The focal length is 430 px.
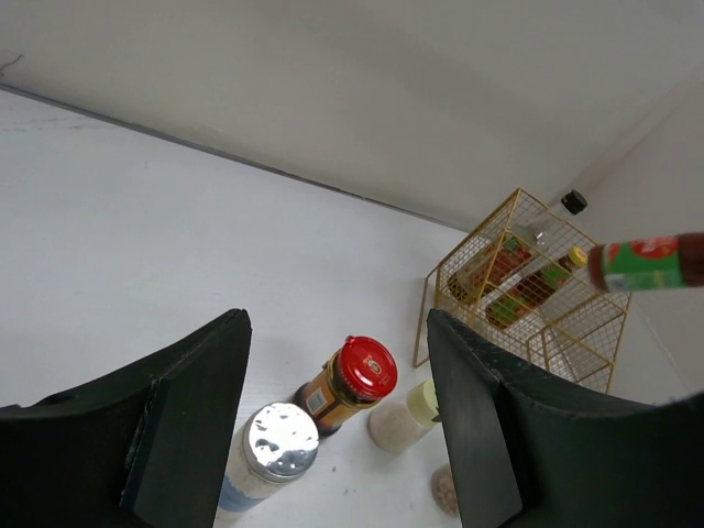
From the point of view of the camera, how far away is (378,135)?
2.540ft

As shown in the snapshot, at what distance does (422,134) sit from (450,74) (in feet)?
0.39

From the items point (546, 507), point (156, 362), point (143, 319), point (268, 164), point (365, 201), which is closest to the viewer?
point (546, 507)

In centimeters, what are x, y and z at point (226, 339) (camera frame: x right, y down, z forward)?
(-3.6, 1.9, 12.1)

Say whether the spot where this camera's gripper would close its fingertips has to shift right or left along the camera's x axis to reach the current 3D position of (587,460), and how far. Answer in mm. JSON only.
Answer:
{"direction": "right", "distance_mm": 34}

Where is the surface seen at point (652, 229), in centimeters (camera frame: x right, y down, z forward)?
(59.6, -8.2, 85.3)

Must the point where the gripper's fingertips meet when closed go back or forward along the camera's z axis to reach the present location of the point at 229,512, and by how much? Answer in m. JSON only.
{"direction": "forward", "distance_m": 0.253}

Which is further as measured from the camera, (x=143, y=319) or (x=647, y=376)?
(x=647, y=376)

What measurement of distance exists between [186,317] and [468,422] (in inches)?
18.19

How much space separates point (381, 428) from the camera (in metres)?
0.53

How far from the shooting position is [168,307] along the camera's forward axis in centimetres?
49.6

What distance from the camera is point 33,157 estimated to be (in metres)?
0.52

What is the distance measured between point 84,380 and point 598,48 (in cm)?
88.9

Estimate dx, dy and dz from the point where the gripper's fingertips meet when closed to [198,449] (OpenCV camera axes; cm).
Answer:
(-3.1, 2.6, -4.9)

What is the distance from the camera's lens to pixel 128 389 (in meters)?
0.08

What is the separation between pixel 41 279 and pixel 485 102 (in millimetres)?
717

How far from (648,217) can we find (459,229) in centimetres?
37.8

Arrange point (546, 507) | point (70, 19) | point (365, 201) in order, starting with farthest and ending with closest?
1. point (365, 201)
2. point (70, 19)
3. point (546, 507)

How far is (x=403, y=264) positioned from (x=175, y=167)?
41.0 cm

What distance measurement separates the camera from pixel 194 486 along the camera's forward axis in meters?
0.10

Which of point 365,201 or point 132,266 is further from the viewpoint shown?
point 365,201

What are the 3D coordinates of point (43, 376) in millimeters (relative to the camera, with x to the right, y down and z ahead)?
(-286, 98, 390)

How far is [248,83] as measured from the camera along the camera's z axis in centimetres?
64.6

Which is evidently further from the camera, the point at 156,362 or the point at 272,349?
the point at 272,349

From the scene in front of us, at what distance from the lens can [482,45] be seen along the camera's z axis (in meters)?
0.68

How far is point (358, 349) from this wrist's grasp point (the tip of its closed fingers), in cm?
28.3

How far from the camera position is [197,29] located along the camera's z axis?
0.57 m
